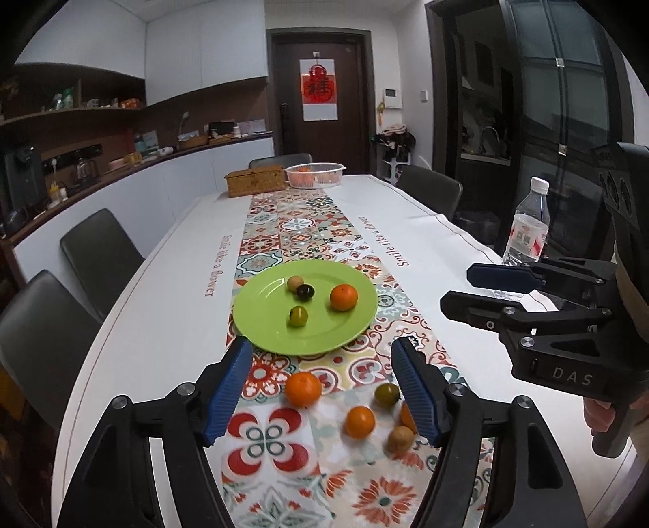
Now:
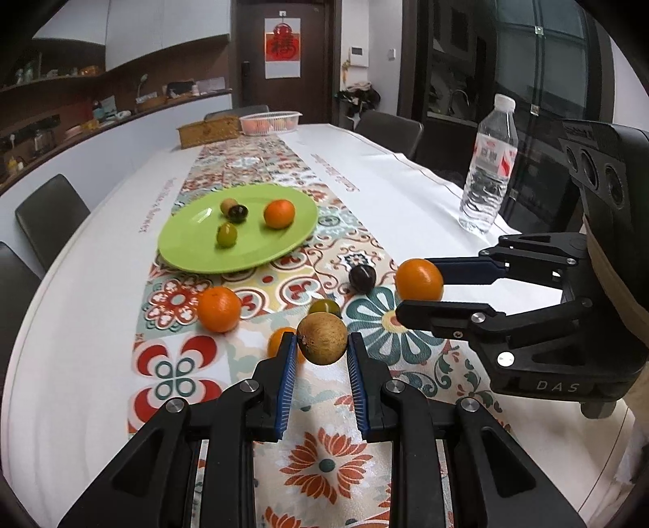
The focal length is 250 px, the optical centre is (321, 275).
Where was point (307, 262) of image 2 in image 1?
[369, 344]
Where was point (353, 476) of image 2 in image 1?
[401, 508]
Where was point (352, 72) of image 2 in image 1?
[387, 114]
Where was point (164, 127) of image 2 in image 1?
[207, 167]
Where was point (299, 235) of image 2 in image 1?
[364, 322]
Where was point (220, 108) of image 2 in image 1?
[264, 155]
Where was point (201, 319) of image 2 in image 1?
[287, 396]
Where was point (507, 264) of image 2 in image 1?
moved
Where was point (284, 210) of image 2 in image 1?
[349, 295]
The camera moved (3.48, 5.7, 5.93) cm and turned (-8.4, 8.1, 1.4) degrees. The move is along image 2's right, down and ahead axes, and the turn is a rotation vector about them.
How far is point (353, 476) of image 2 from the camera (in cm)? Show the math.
In image 1: (401, 508)
Lens distortion: too large to triangulate
Depth ~ 12.0 cm
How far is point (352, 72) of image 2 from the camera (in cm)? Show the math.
In image 1: (387, 114)
Lens distortion: too large to triangulate
Depth ~ 173.9 cm
